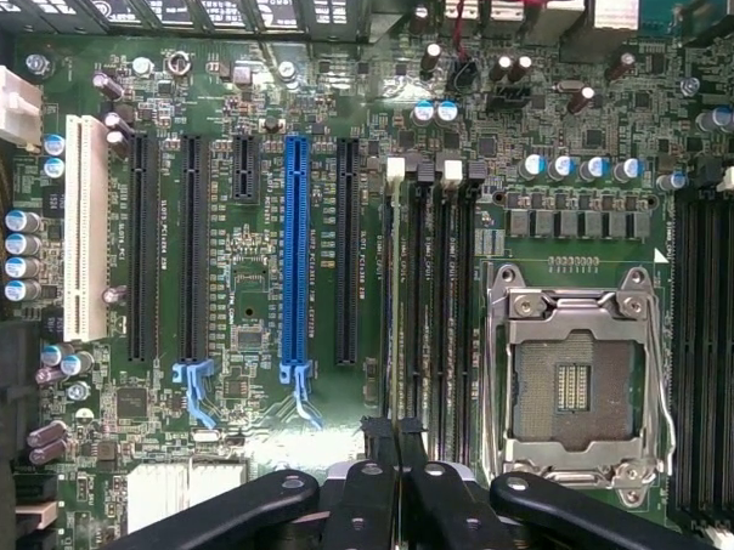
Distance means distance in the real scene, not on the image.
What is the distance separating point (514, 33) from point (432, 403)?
157mm

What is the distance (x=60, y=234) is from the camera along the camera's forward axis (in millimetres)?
194

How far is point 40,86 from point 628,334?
0.261m

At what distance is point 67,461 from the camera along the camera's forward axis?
194mm

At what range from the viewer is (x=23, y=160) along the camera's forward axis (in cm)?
19.4

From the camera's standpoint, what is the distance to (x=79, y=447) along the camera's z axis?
194 millimetres

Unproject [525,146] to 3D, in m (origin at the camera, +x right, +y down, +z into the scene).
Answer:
(0.067, -0.054, 0.201)

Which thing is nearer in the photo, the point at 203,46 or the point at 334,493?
the point at 334,493

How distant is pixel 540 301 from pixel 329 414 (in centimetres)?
9.9

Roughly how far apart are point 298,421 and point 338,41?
158mm

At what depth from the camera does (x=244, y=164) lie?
0.193 metres

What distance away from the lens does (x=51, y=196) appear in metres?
0.191

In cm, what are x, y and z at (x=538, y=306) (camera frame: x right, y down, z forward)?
(7.1, 1.3, 19.7)

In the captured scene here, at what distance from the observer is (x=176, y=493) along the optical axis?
0.187 m

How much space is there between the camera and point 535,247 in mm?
200

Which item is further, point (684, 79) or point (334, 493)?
point (684, 79)

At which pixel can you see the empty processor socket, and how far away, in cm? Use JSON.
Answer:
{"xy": [571, 378], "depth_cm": 19.8}
